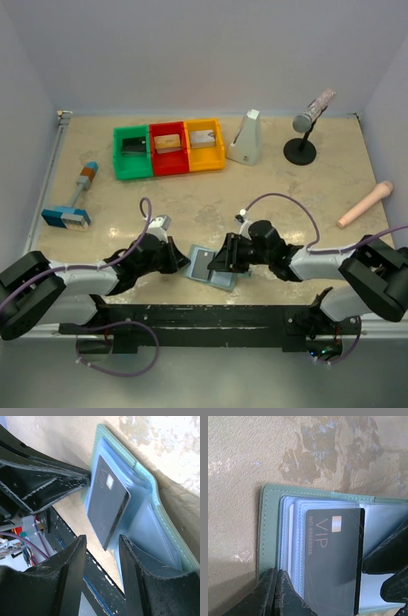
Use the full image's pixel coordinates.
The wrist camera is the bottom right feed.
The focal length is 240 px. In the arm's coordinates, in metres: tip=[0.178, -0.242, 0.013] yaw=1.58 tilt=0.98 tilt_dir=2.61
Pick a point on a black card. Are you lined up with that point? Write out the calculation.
Black card: pixel (332, 562)
Spot straight below the gripper: (271, 573)
Gap right in the picture ≈ 0.042 m
Gap up in the picture ≈ 0.006 m
Picture right, in the arm's axes = (cos(yaw), sin(yaw)) = (cos(1.58), sin(1.58)) = (-0.009, 1.000)
Picture up, in the arm's axes = (-sin(yaw), cos(yaw)) = (-1.000, -0.009)
Move = gap right × picture right + gap up × picture up = 0.042 × (-0.009, 1.000) + 0.006 × (-1.000, -0.009) = (-0.006, 0.042) m
Goal = tip + move = (0.178, -0.242) + (-0.006, 0.042) = (0.172, -0.200) m
Length of the move = √((-0.006)² + 0.042²) = 0.042 m
Lined up (within 0.02 m)? 0.042 ≥ 0.02, so no
